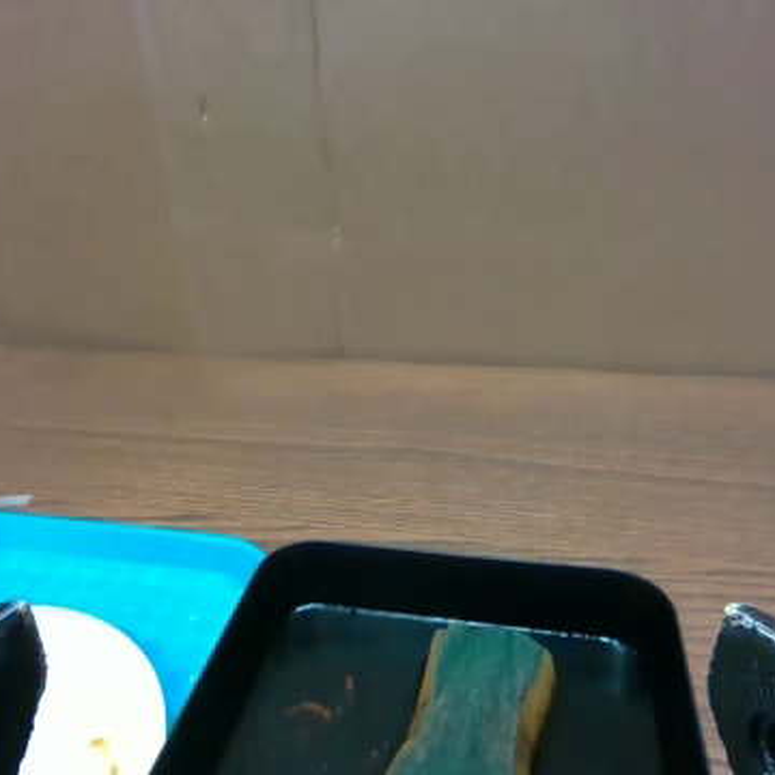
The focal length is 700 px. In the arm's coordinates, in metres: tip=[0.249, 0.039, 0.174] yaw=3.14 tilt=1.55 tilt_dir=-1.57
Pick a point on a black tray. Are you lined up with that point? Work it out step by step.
Black tray: pixel (304, 696)
Where the gripper would land if lowered straight down: below the picture
Gap right in the picture ~ -0.039 m
Gap up in the picture ~ 0.149 m
Picture right, in the arm's axes = (cos(yaw), sin(yaw)) = (cos(3.14), sin(3.14)) = (-1.000, 0.002)
Picture up, in the arm's axes = (-sin(yaw), cos(yaw)) = (-0.002, -1.000)
Move = gap right * picture right + gap up * picture up = -0.039 * (-1.000, 0.002) + 0.149 * (-0.002, -1.000) = (0.039, -0.149) m
Goal = tip + move = (0.249, 0.039) + (0.039, -0.149) = (0.288, -0.110) m
Distance to move = sqrt(0.039**2 + (-0.149)**2) = 0.154 m
Lined up (within 0.02 m)? 0.154 >= 0.02, so no
